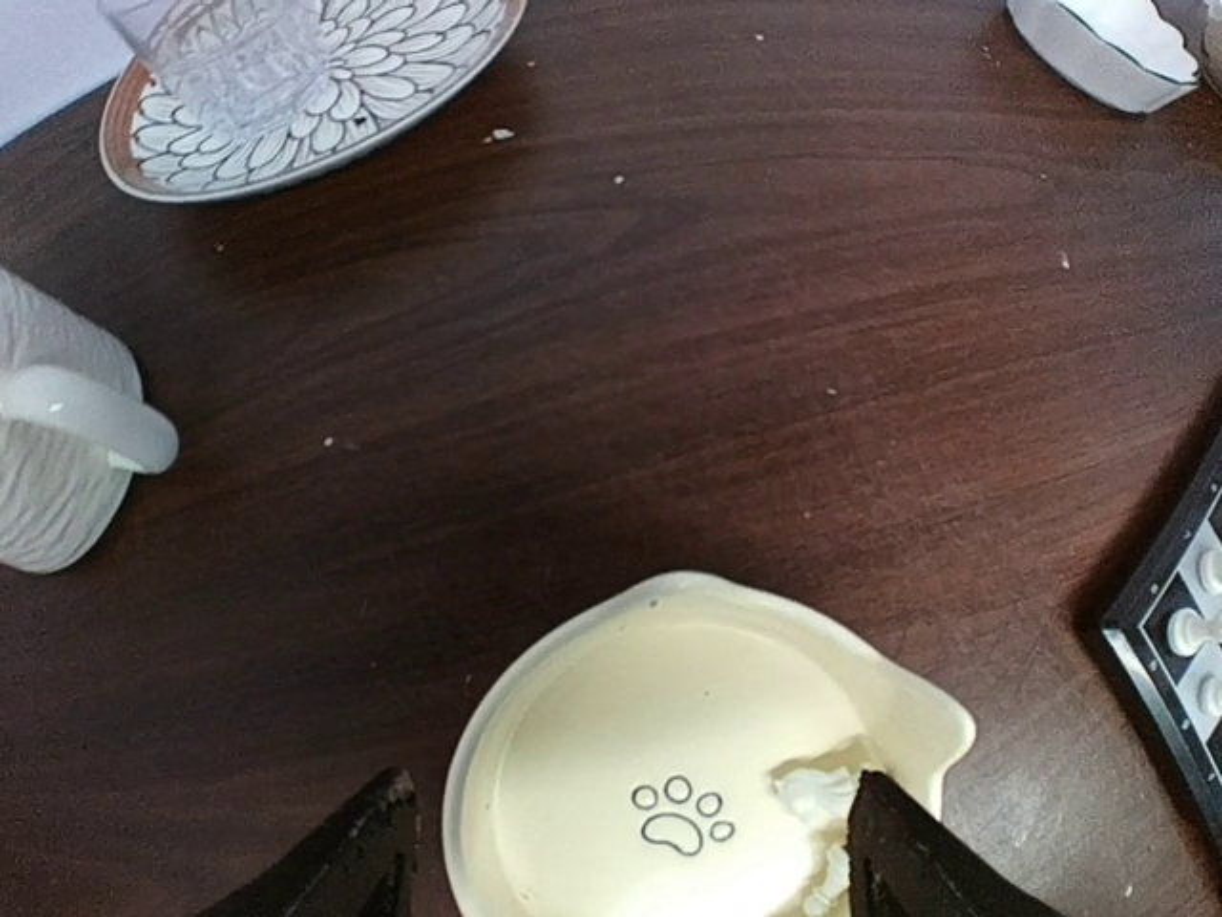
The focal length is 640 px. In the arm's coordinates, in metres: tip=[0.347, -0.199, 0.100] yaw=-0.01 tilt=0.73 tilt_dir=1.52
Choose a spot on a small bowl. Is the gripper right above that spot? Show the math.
Small bowl: at (617, 765)
Spot straight below the gripper: (625, 751)
Offset right in the image ≈ -0.003 m
Offset up in the image ≈ -0.004 m
Image right, in the arm's axes = (cos(yaw), sin(yaw)) = (cos(-0.01), sin(-0.01)) = (1.000, -0.010)
Image up, in the arm's axes = (-sin(yaw), cos(yaw)) = (0.010, 1.000)
Move = offset right × image right + offset up × image up = -0.003 × (1.000, -0.010) + (-0.004) × (0.010, 1.000) = (-0.003, -0.004) m
New position = tip + move = (0.347, -0.199) + (-0.003, -0.004) = (0.344, -0.203) m
Length of the move = √((-0.003)² + (-0.004)²) = 0.005 m
Lined up (within 0.02 m)? 0.005 < 0.02, so yes
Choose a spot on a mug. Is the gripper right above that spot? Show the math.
Mug: at (79, 428)
Spot straight below the gripper: (625, 751)
Offset right in the image ≈ -0.156 m
Offset up in the image ≈ 0.075 m
Image right, in the arm's axes = (cos(yaw), sin(yaw)) = (cos(-0.01), sin(-0.01)) = (1.000, -0.010)
Image up, in the arm's axes = (-sin(yaw), cos(yaw)) = (0.010, 1.000)
Move = offset right × image right + offset up × image up = -0.156 × (1.000, -0.010) + 0.075 × (0.010, 1.000) = (-0.155, 0.077) m
New position = tip + move = (0.347, -0.199) + (-0.155, 0.077) = (0.192, -0.122) m
Length of the move = √((-0.155)² + 0.077²) = 0.173 m
Lined up (within 0.02 m)? 0.173 ≥ 0.02, so no
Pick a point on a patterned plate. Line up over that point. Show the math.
Patterned plate: at (405, 56)
Spot straight below the gripper: (625, 751)
Offset right in the image ≈ -0.103 m
Offset up in the image ≈ 0.276 m
Image right, in the arm's axes = (cos(yaw), sin(yaw)) = (cos(-0.01), sin(-0.01)) = (1.000, -0.010)
Image up, in the arm's axes = (-sin(yaw), cos(yaw)) = (0.010, 1.000)
Move = offset right × image right + offset up × image up = -0.103 × (1.000, -0.010) + 0.276 × (0.010, 1.000) = (-0.100, 0.277) m
New position = tip + move = (0.347, -0.199) + (-0.100, 0.277) = (0.247, 0.078) m
Length of the move = √((-0.100)² + 0.277²) = 0.294 m
Already lined up (within 0.02 m)? 0.294 ≥ 0.02, so no
